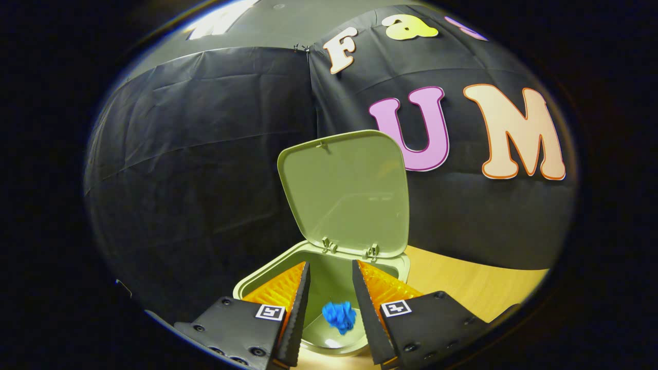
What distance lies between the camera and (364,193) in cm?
18.8

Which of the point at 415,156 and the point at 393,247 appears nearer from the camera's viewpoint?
the point at 393,247

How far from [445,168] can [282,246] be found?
0.80 m

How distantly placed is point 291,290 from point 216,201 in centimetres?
65.4

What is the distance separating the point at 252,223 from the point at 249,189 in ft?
0.57

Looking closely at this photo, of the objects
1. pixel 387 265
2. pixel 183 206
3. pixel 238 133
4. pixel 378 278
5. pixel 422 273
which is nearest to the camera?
pixel 378 278

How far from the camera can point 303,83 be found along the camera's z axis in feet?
2.27

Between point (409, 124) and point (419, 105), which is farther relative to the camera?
point (409, 124)

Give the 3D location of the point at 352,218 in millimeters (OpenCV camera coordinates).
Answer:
(36, 24, 215)

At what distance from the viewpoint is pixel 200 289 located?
1.830 ft

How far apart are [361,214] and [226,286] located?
0.85m

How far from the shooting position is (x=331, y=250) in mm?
256

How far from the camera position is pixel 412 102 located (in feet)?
1.23

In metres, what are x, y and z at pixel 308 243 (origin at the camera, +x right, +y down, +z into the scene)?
(-0.031, 0.087, 0.299)

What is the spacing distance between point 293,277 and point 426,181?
0.48 metres

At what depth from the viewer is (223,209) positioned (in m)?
0.62

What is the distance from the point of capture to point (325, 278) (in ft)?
0.96

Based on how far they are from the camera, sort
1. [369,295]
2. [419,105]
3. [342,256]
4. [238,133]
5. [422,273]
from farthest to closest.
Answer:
[238,133]
[422,273]
[419,105]
[342,256]
[369,295]

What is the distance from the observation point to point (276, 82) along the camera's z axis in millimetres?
609

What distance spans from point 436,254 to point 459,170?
1.084 ft

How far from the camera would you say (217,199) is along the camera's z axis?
0.59 m

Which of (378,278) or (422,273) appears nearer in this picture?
(378,278)

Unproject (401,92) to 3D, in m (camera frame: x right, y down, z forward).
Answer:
(0.235, -0.381, 0.381)
